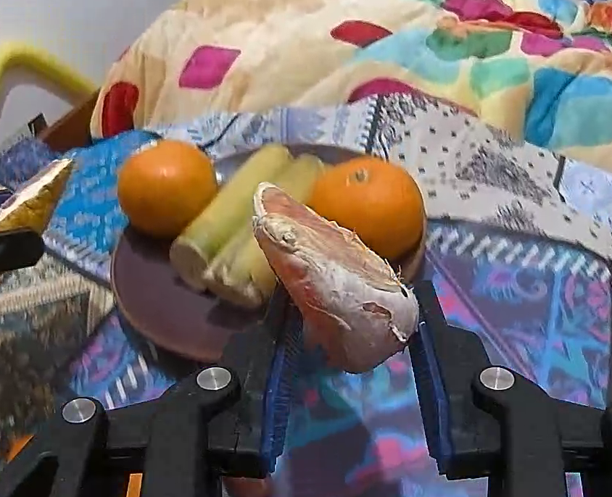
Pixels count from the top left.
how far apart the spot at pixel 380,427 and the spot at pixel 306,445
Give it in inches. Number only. 1.3
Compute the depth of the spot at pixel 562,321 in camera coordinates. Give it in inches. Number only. 8.1
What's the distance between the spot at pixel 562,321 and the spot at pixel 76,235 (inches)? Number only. 13.5
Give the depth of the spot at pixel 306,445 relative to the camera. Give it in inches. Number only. 7.5
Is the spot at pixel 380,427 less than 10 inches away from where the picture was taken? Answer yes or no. Yes
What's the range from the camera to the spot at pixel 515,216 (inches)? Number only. 10.1
